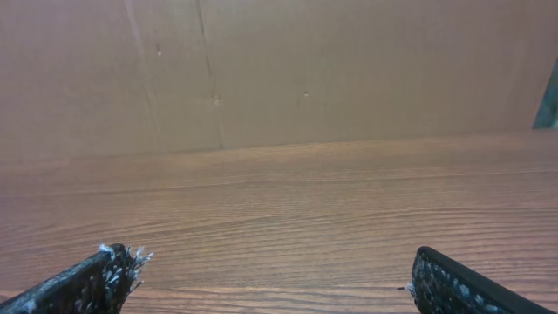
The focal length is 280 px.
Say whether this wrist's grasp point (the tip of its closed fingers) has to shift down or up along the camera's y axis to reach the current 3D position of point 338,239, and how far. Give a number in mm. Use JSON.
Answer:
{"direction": "down", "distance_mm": 71}

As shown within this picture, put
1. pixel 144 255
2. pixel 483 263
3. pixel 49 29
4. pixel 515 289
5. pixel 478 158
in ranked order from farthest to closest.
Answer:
pixel 49 29 → pixel 478 158 → pixel 144 255 → pixel 483 263 → pixel 515 289

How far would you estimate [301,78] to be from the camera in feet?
1.910

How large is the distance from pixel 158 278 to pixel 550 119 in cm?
78.7

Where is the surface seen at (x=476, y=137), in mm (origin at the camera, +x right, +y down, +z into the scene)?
(417, -38, 584)

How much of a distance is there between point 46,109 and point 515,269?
881 mm

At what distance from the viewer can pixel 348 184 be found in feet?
1.536

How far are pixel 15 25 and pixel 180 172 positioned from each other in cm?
44.8

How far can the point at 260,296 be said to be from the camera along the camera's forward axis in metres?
0.293

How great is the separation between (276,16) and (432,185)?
407 mm

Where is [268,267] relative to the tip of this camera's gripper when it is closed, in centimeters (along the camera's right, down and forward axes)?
(-0.9, 9.4, 23.2)

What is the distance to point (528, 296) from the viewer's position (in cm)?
26.4

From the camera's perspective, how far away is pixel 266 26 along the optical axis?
0.544 meters

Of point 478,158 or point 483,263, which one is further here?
point 478,158

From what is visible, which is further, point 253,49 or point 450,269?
point 253,49

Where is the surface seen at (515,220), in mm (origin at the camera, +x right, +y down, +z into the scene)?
(304, 82, 356)

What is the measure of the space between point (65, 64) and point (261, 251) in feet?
1.928

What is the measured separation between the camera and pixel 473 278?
0.070 m

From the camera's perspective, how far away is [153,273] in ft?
1.096

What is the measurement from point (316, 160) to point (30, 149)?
698 mm

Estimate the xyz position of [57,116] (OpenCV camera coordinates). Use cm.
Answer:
(-50.8, -9.1, 64.8)

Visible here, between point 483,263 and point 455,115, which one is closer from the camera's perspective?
point 483,263

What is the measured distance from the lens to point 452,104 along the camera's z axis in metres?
0.585

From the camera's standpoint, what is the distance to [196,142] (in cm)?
65.6

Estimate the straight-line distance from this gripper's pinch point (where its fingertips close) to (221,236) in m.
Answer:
0.305

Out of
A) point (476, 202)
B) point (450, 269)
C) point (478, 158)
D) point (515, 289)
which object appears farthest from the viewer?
point (478, 158)

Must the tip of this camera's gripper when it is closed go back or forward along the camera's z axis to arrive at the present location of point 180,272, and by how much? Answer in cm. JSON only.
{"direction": "forward", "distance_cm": 23.6}
